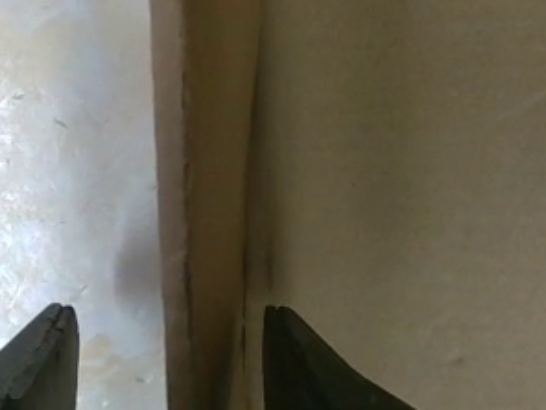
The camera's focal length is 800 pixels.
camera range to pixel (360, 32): 5.7 inches
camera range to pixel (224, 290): 6.1 inches
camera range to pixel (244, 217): 6.1 inches
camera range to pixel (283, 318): 5.4 inches
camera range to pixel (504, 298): 6.1 inches
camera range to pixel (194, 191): 5.9 inches
